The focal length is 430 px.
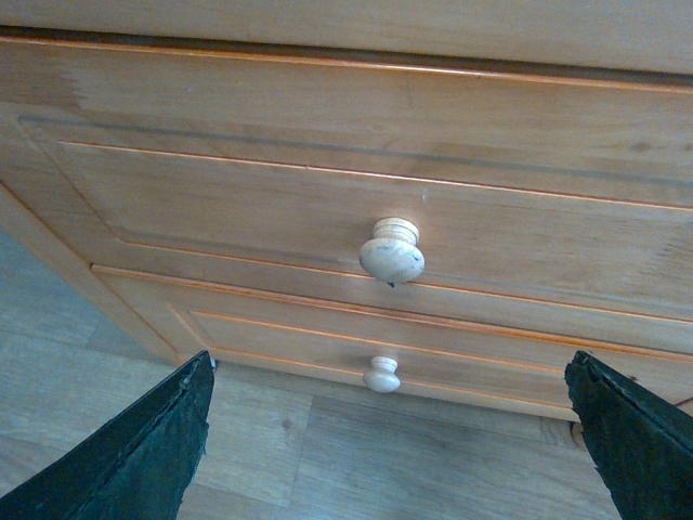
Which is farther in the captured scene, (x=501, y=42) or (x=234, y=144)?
(x=234, y=144)

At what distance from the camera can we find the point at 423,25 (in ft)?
0.333

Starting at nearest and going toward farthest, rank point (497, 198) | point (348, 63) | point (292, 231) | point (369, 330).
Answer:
point (348, 63) → point (497, 198) → point (292, 231) → point (369, 330)

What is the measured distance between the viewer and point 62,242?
0.238m

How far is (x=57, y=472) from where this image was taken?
6.5 cm

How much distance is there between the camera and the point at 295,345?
1.004 feet

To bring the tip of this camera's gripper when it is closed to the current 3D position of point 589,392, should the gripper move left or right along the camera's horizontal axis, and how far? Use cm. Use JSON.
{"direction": "right", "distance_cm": 4.3}

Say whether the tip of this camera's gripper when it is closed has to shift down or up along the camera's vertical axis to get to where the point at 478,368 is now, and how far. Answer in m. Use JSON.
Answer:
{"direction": "down", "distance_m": 0.044}

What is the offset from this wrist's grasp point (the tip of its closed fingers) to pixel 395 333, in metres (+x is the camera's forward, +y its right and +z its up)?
(0.154, 0.021, -0.017)

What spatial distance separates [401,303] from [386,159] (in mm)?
100

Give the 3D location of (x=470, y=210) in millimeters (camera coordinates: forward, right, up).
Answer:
(153, 44, 19)

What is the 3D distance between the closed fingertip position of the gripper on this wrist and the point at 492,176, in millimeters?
74

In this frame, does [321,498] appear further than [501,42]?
Yes

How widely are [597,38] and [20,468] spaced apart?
59.0cm

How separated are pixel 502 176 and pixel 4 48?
0.160 meters

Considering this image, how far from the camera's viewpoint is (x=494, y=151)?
12.9cm

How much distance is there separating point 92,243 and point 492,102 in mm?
216

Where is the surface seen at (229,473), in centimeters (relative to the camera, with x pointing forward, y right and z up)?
(43.0, -11.9, -20.9)

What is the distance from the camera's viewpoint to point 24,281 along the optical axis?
56.7cm

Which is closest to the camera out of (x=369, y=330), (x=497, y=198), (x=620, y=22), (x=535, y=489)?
(x=620, y=22)

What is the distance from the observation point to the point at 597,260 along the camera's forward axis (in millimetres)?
162

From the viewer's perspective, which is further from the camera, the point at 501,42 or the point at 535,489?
the point at 535,489

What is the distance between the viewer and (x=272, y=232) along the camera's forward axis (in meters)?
0.189

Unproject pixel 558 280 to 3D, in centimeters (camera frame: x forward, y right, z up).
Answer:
(17.7, 8.7, -0.6)

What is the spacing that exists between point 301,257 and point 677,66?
0.489 feet

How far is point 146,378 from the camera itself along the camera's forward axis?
487 millimetres

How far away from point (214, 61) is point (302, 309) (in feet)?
0.508
